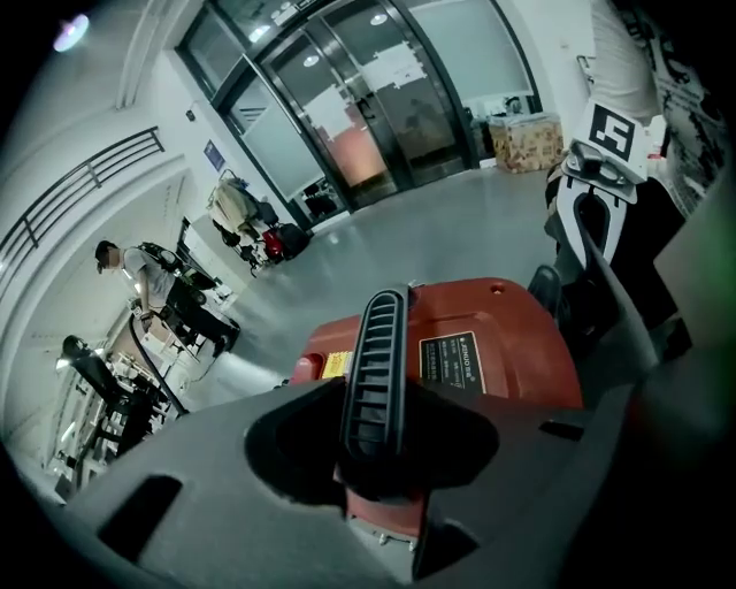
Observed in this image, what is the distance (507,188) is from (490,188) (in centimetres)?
14.9

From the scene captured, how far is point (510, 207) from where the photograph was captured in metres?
0.859

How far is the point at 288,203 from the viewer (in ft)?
8.282

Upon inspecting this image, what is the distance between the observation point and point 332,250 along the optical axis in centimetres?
174.3

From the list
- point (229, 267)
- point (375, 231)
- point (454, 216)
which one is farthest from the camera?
point (229, 267)

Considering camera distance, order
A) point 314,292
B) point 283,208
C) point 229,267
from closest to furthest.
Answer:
1. point 314,292
2. point 283,208
3. point 229,267

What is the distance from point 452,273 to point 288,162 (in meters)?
2.667

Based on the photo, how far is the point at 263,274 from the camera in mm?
2716

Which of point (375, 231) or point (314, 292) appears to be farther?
point (375, 231)

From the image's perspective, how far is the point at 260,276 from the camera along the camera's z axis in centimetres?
276.0

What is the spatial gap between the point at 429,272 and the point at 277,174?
2.737 m

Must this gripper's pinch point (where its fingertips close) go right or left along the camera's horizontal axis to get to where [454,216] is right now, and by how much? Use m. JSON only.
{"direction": "right", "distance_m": 0.597}

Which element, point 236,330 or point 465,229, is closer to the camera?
point 465,229

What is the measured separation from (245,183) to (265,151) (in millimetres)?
573

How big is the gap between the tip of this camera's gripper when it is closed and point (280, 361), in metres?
1.033

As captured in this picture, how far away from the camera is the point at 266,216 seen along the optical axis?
2015 millimetres

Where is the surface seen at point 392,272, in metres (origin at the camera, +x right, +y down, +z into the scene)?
(0.144, -0.121, 0.992)

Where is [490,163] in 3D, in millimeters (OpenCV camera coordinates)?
(1403, -1481, 1468)

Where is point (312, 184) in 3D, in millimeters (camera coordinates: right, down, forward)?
(-814, -1589, 2241)

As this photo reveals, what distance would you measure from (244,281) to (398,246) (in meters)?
3.344

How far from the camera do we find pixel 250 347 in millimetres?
1222

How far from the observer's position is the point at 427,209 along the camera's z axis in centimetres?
135.3

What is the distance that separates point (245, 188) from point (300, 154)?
88.8 cm

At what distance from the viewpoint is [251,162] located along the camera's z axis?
1.951m

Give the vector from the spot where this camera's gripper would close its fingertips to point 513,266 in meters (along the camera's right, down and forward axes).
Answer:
(0.607, -0.166, 0.495)

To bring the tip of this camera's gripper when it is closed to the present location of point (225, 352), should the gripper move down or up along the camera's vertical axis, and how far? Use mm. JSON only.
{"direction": "down", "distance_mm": 552}
